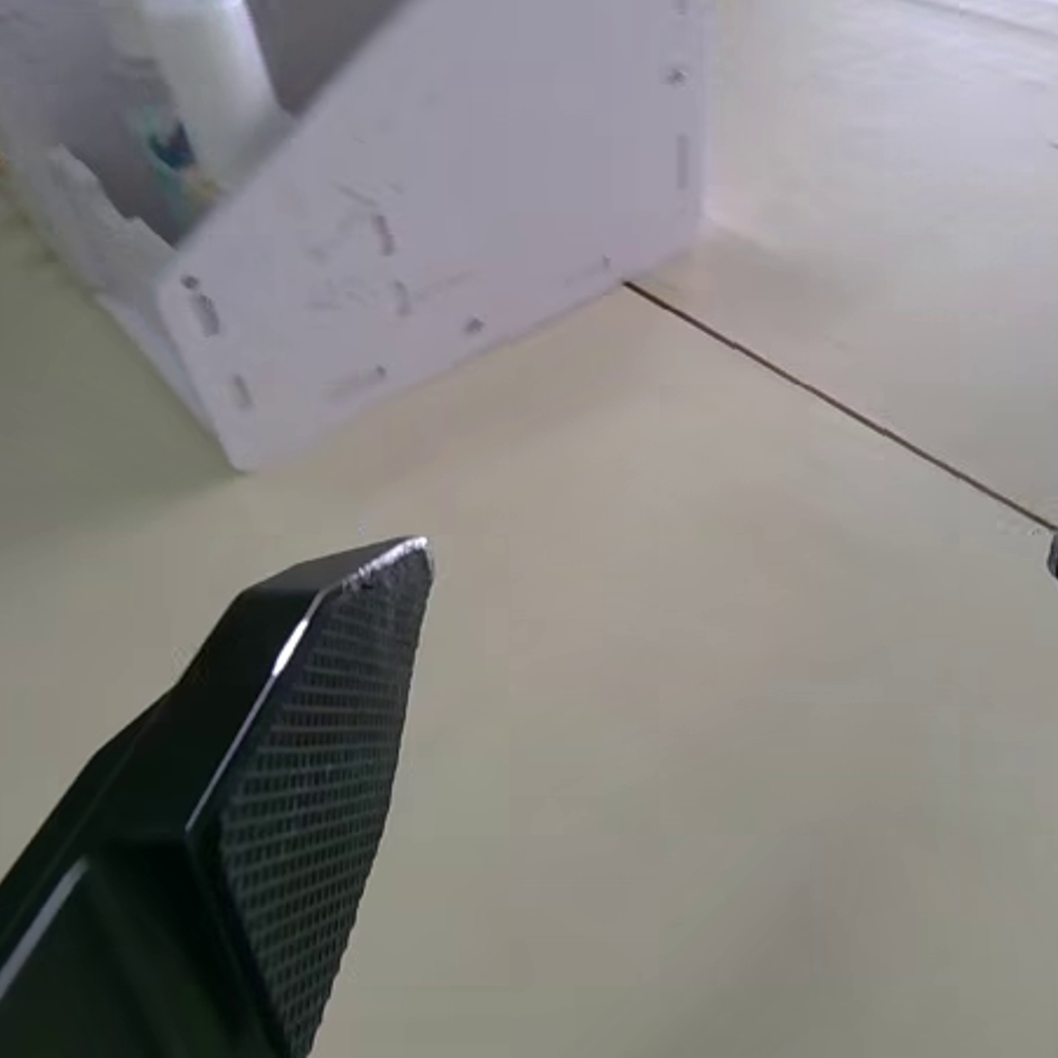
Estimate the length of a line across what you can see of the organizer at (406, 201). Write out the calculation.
True size ≈ 22.6 cm
Endpoints: (22, 201), (697, 201)
Size in the image = 697 − 22 = 675 px
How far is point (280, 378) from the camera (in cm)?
25.8
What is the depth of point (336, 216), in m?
0.243
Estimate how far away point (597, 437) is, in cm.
27.9
